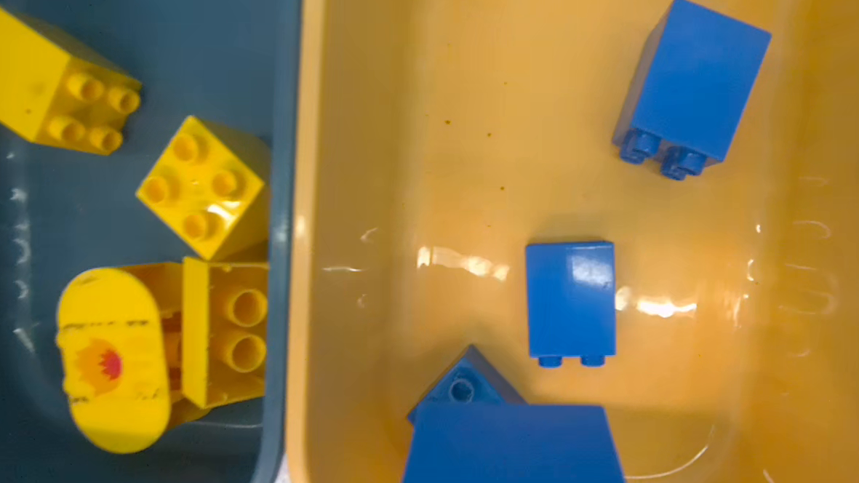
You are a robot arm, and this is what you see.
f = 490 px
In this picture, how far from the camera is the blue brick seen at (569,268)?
6.8 inches.

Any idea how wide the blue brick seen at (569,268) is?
1.2 inches.

